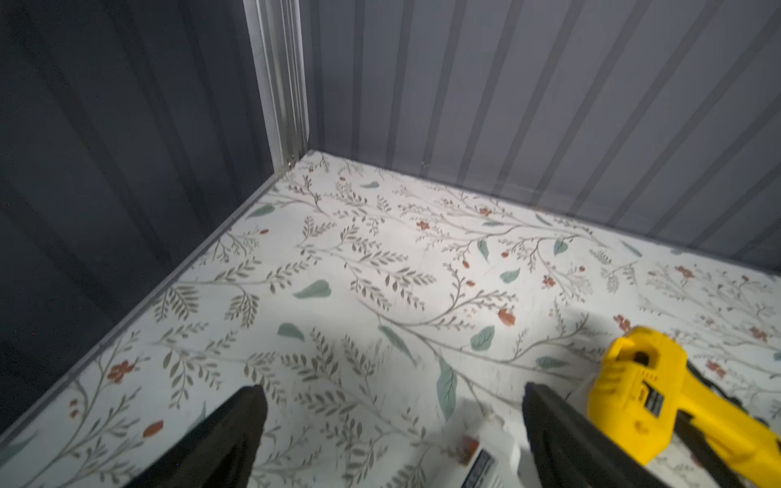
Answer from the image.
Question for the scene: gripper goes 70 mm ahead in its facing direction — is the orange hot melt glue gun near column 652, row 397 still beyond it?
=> No
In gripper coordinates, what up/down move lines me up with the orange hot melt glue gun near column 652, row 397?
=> Down 62 mm
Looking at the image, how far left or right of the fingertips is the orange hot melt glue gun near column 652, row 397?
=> Right 156 mm
